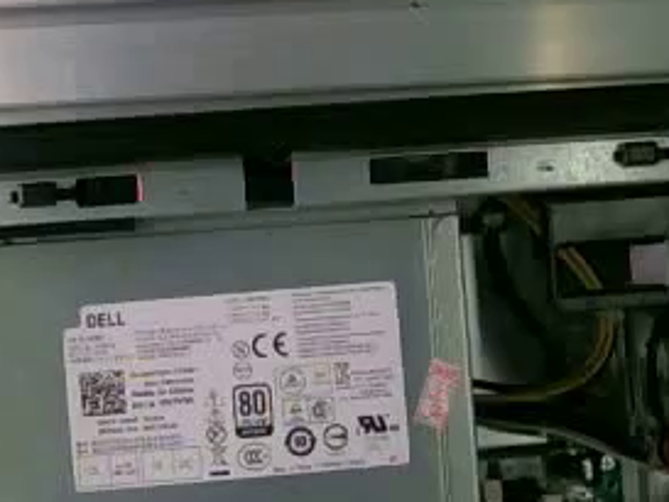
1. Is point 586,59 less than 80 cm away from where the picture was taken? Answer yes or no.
yes
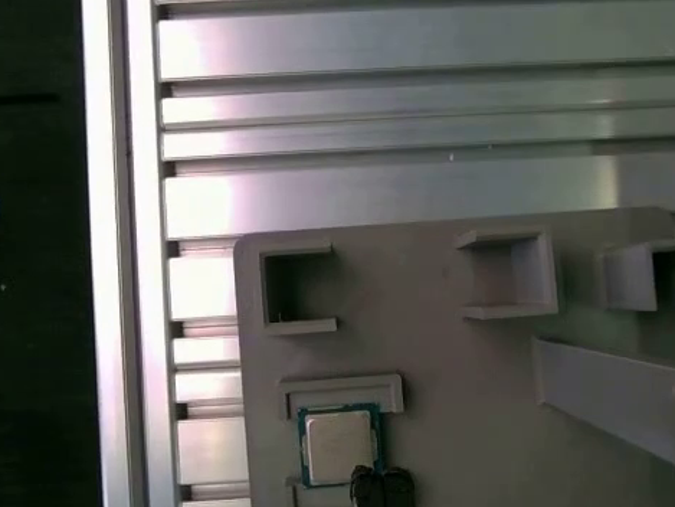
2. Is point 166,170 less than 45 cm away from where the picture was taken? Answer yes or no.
yes
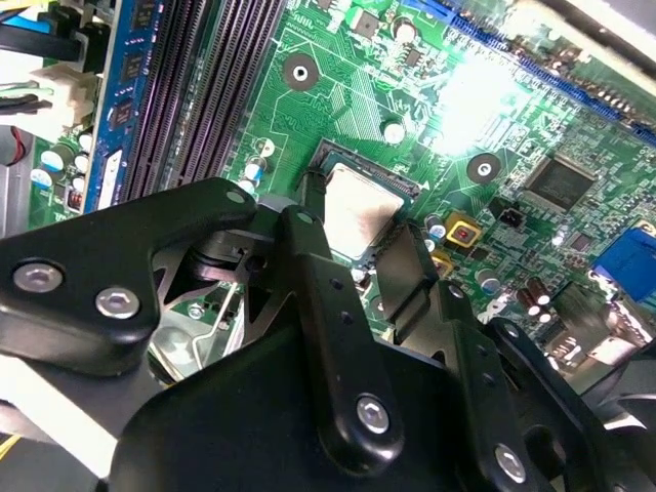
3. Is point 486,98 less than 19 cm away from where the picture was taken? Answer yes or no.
yes
